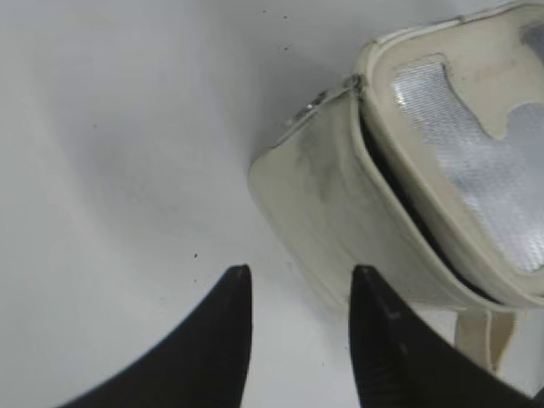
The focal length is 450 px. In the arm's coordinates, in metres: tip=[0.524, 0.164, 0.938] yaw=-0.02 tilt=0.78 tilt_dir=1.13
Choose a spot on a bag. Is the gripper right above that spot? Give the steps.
Bag: pixel (432, 170)
Spot straight below the gripper: (190, 317)
Offset right in the image ≈ 0.075 m
Offset up in the image ≈ 0.060 m
Image right, in the arm's axes = (cos(yaw), sin(yaw)) = (cos(-0.02), sin(-0.02)) = (1.000, -0.020)
Image up, in the arm's axes = (-sin(yaw), cos(yaw)) = (0.020, 1.000)
Move = offset right · image right + offset up · image up = 0.075 · (1.000, -0.020) + 0.060 · (0.020, 1.000) = (0.076, 0.058) m
New position = tip + move = (0.524, 0.164) + (0.076, 0.058) = (0.600, 0.222) m
Distance to move = √(0.076² + 0.058²) = 0.096 m
Lined up (within 0.02 m)? 0.096 ≥ 0.02, so no
